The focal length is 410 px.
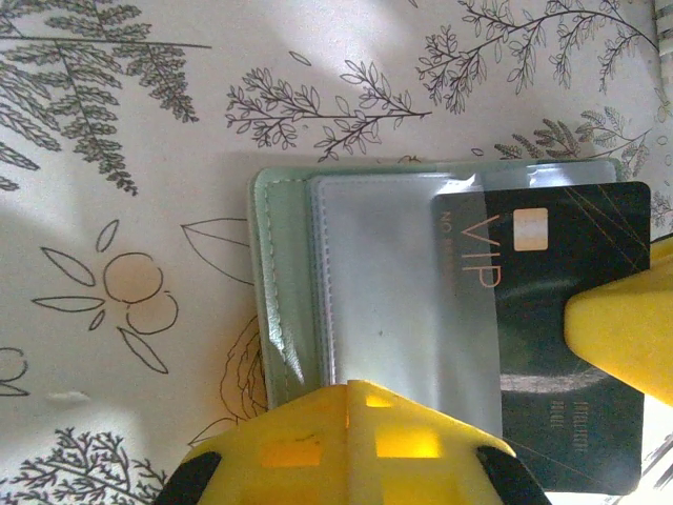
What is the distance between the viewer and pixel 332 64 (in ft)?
0.334

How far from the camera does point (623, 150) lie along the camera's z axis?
0.177 meters

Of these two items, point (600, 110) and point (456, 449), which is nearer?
point (456, 449)

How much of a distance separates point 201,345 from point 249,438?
2.7 centimetres

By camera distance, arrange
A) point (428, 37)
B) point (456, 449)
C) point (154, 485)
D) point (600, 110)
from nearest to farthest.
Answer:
point (456, 449) < point (154, 485) < point (428, 37) < point (600, 110)

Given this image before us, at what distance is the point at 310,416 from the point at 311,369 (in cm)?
2.0

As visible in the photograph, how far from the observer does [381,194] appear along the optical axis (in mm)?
100

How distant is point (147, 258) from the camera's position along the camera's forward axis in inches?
3.21

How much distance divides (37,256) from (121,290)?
0.59 inches

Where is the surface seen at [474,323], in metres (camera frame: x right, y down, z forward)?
(0.037, 0.019, 0.111)

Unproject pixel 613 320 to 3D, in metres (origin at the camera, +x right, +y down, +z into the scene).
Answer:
(0.065, 0.016, 0.096)

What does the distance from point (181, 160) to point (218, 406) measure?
0.054m

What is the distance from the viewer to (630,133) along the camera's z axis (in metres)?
0.180

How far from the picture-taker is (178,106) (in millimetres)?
84

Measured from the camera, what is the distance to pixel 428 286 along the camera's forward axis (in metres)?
0.107

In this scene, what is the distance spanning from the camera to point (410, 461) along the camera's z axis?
6.0cm
